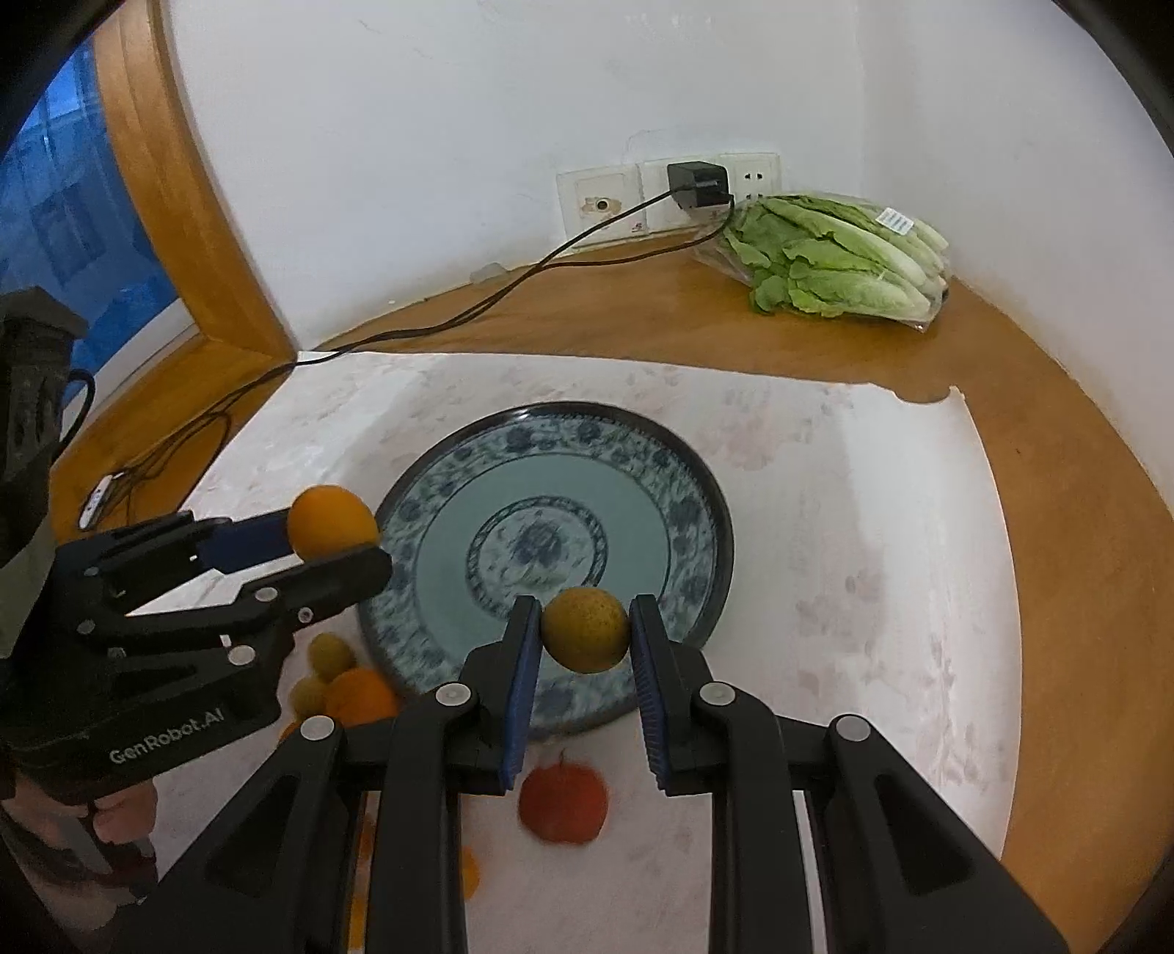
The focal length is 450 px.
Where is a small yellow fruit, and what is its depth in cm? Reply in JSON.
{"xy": [585, 621], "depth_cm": 11.1}
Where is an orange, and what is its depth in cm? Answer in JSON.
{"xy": [328, 521], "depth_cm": 13.6}
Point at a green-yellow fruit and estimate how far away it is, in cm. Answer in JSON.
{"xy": [307, 697], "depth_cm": 15.9}
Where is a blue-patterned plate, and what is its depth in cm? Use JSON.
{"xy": [540, 501], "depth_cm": 22.7}
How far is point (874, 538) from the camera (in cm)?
18.4
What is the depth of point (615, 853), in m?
0.13
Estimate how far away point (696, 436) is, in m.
0.24
